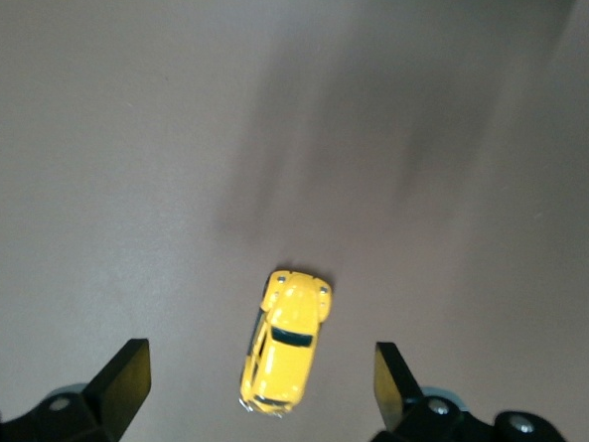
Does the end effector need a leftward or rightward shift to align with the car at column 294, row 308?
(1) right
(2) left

1

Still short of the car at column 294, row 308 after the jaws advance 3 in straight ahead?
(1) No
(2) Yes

2

